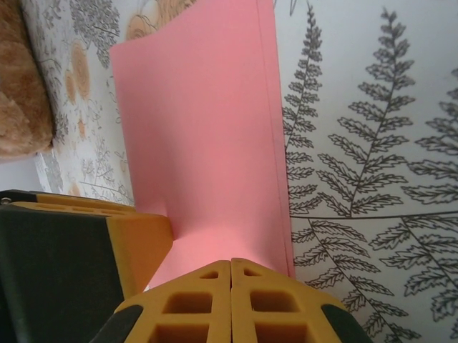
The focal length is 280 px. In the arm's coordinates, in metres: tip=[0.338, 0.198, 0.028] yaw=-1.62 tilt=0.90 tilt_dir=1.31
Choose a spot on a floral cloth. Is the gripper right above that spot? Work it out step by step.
Floral cloth: pixel (369, 67)
Spot straight below the gripper: (258, 259)
Gap right in the picture ~ 0.032 m
Gap up in the picture ~ 0.063 m
Picture right, in the arm's axes = (cos(yaw), sin(yaw)) = (cos(-1.62), sin(-1.62)) = (-0.049, -0.999)
Picture up, in the arm's axes = (-sin(yaw), cos(yaw)) = (0.999, -0.049)
Move = gap right * picture right + gap up * picture up = 0.032 * (-0.049, -0.999) + 0.063 * (0.999, -0.049) = (0.061, -0.035) m
Goal = tip + move = (0.338, 0.198) + (0.061, -0.035) = (0.399, 0.163) m
Distance to move = sqrt(0.061**2 + (-0.035)**2) = 0.070 m
Lined up (within 0.02 m)? 0.070 >= 0.02, so no
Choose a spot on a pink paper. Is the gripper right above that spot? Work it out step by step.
Pink paper: pixel (197, 82)
Spot straight below the gripper: (258, 259)
Gap right in the picture ~ -0.031 m
Gap up in the picture ~ 0.061 m
Picture right, in the arm's axes = (cos(yaw), sin(yaw)) = (cos(-1.62), sin(-1.62)) = (-0.049, -0.999)
Picture up, in the arm's axes = (-sin(yaw), cos(yaw)) = (0.999, -0.049)
Move = gap right * picture right + gap up * picture up = -0.031 * (-0.049, -0.999) + 0.061 * (0.999, -0.049) = (0.062, 0.028) m
Goal = tip + move = (0.338, 0.198) + (0.062, 0.028) = (0.400, 0.226) m
Distance to move = sqrt(0.062**2 + 0.028**2) = 0.068 m
Lined up (within 0.02 m)? 0.068 >= 0.02, so no
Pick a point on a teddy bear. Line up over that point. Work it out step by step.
Teddy bear: pixel (26, 117)
Spot straight below the gripper: (258, 259)
Gap right in the picture ~ -0.286 m
Gap up in the picture ~ 0.031 m
Picture right, in the arm's axes = (cos(yaw), sin(yaw)) = (cos(-1.62), sin(-1.62)) = (-0.049, -0.999)
Picture up, in the arm's axes = (-sin(yaw), cos(yaw)) = (0.999, -0.049)
Move = gap right * picture right + gap up * picture up = -0.286 * (-0.049, -0.999) + 0.031 * (0.999, -0.049) = (0.045, 0.284) m
Goal = tip + move = (0.338, 0.198) + (0.045, 0.284) = (0.383, 0.482) m
Distance to move = sqrt(0.045**2 + 0.284**2) = 0.288 m
Lined up before moving (within 0.02 m)? 0.288 >= 0.02, so no
